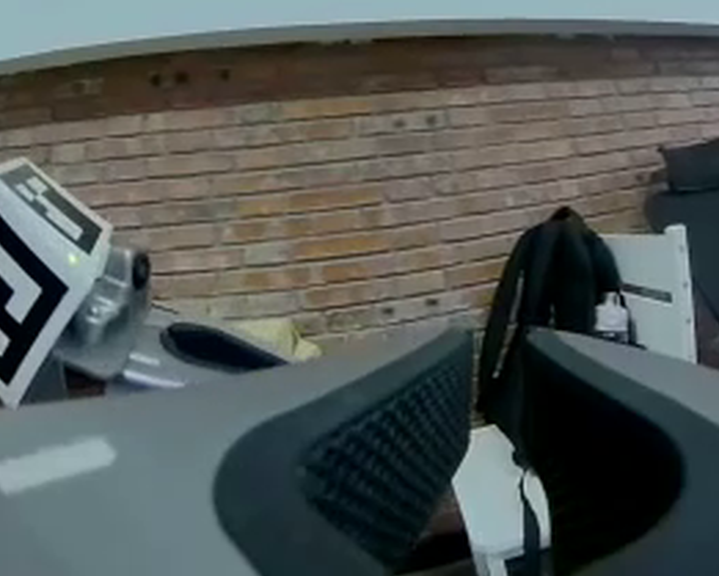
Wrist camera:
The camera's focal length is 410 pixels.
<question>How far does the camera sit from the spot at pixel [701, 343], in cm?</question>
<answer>About 104.5 cm</answer>
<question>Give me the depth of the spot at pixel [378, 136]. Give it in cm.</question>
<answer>About 101.6 cm</answer>
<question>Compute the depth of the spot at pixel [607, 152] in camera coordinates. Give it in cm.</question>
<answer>About 98.8 cm</answer>
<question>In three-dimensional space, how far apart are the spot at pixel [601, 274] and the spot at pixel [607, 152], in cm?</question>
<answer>About 48.4 cm</answer>
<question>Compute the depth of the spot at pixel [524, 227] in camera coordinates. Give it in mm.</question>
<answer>About 1027 mm</answer>
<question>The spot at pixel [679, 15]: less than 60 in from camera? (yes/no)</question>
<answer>Yes</answer>
